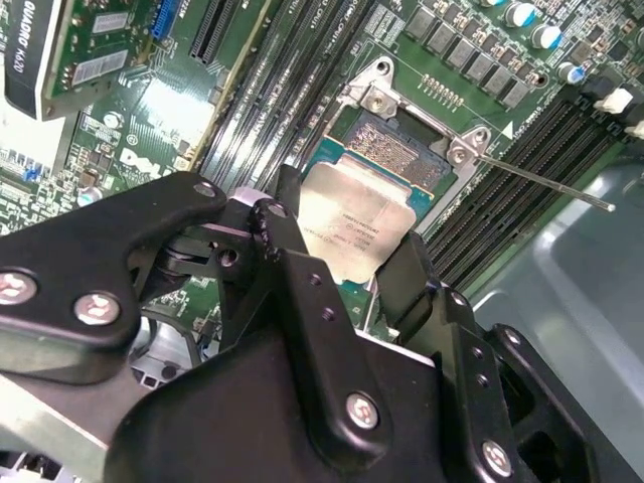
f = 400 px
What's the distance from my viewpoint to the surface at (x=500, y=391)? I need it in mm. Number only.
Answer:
85
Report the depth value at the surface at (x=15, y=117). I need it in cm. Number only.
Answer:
17.6
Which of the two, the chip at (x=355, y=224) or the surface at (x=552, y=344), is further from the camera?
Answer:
surface at (x=552, y=344)
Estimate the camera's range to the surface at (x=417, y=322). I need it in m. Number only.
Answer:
0.120
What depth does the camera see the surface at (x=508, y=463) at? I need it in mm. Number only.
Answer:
67
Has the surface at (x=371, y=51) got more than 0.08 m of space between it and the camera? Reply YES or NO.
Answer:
YES
